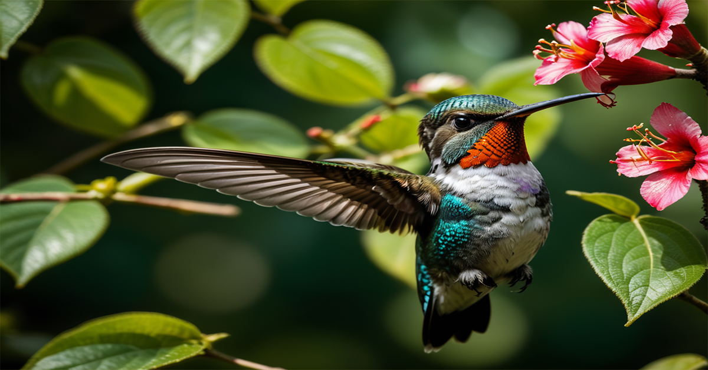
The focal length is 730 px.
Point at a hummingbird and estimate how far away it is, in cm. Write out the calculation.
Position in the image: (438, 206)
Opposite edges: (101, 159), (547, 224)
Apparent size = sqrt((547 - 101)^2 + (224 - 159)^2) = 451 px
Real size ≈ 7.9 cm
Depth = focal length * real size / apparent size = 730 * 7.9 / 451 = 12.8 cm
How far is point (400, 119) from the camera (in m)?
0.17
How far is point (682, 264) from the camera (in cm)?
10.8
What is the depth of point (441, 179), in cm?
13.2
